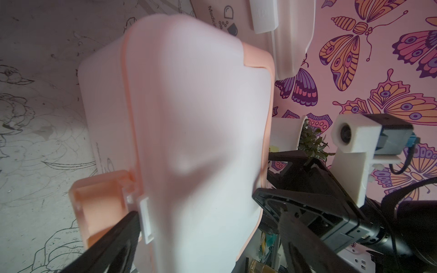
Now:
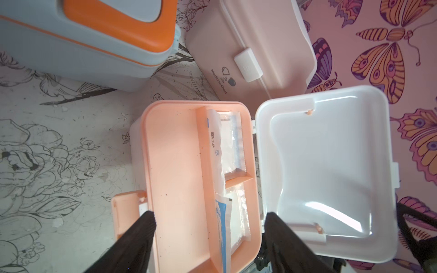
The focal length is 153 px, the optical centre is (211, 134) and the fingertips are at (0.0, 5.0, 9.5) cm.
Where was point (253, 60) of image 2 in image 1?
[274, 3]
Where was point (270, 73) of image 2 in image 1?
[285, 28]
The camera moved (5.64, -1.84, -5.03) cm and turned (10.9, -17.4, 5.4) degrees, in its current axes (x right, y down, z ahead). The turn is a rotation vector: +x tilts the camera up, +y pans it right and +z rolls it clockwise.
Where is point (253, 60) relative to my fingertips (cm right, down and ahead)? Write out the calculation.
In image 1: (274, 3)
Lens distortion: small
Without the rotation = (274, 3) rotated by (-10.9, 17.4, -5.4) degrees = (310, 23)
Shift in x = 310 - 253 = 57 px
Pixels from centre = 310 - 211 = 99 px
Depth = (focal length * move right - pixels from centre * move ahead) / shift = (153 * 5.64 - 99 * (-5.03)) / 57 = (862.92 - (-497.97)) / 57 = 1360.89 / 57 = 23.9 cm
Right of the camera ≈ 6.7 cm
Down from the camera ≈ -10.8 cm
Offset = (right, down, depth) - fingertips = (6.7, -10.8, 23.9) - (0.0, 5.0, 9.5) = (6.7, -15.8, 14.4) cm
Would the fingertips close on that exact spot? no
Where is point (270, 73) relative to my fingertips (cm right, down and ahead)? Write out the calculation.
In image 1: (285, 28)
Lens distortion: small
Without the rotation = (285, 28) rotated by (-10.9, 17.4, -5.4) degrees = (329, 42)
Shift in x = 329 - 270 = 59 px
Pixels from centre = 329 - 211 = 118 px
Depth = (focal length * move right - pixels from centre * move ahead) / shift = (153 * 5.64 - 118 * (-5.03)) / 59 = (862.92 - (-593.54)) / 59 = 1456.46 / 59 = 24.7 cm
Right of the camera ≈ 9.6 cm
Down from the camera ≈ -9.2 cm
Offset = (right, down, depth) - fingertips = (9.6, -9.2, 24.7) - (0.0, 5.0, 9.5) = (9.6, -14.2, 15.2) cm
Would the fingertips close on that exact spot? no
